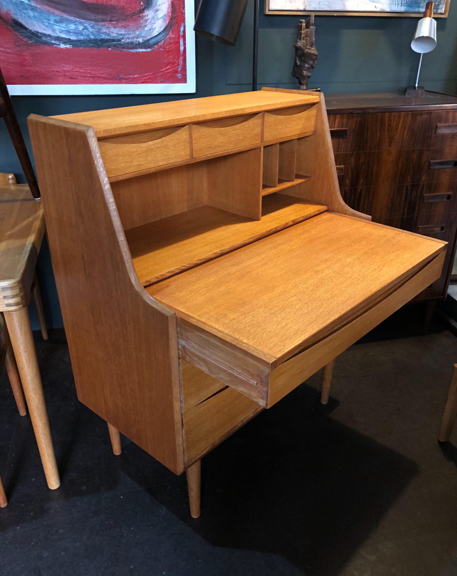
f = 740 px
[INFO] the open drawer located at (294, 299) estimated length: 85 centimetres
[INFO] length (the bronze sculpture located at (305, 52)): 32 centimetres
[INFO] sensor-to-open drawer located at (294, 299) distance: 217 centimetres
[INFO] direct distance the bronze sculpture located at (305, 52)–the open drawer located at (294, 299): 150 centimetres
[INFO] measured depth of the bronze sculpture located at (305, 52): 322 centimetres
